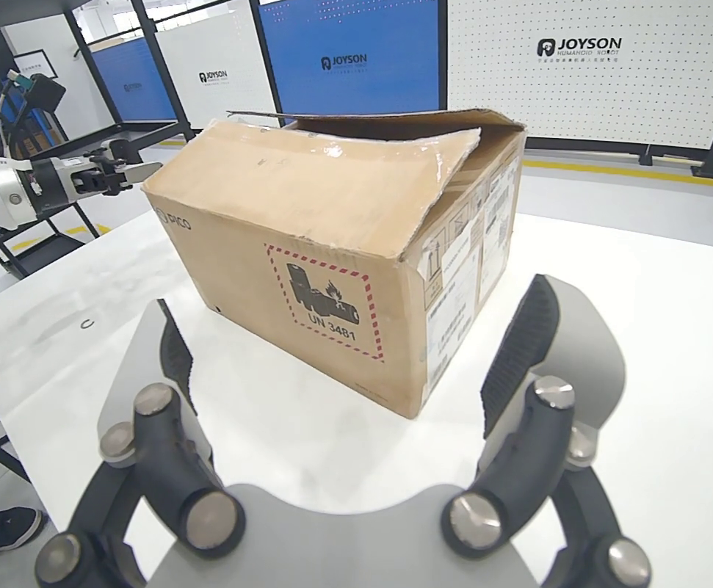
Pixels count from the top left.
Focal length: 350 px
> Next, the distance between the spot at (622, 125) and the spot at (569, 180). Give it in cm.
Around 48.0 cm, point to point.
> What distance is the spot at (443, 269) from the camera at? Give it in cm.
It's about 25.6 cm away.
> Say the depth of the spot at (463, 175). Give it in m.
About 0.272 m.
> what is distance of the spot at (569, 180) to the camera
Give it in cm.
I'd estimate 193.5 cm.
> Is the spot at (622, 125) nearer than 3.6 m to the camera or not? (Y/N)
Y
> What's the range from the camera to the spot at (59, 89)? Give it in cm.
Depth: 36.3 cm.
